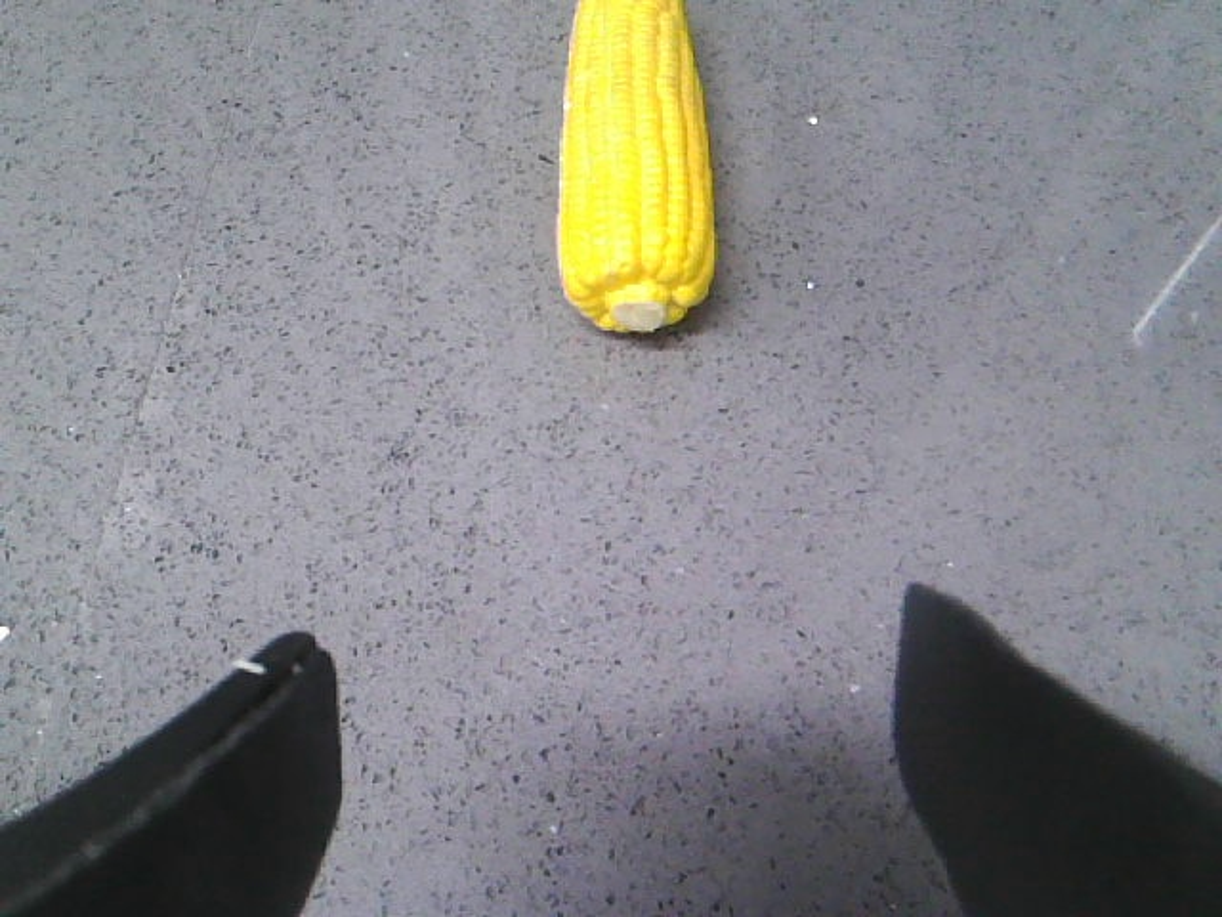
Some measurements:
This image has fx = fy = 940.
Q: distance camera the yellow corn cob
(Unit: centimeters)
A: 29.0 cm
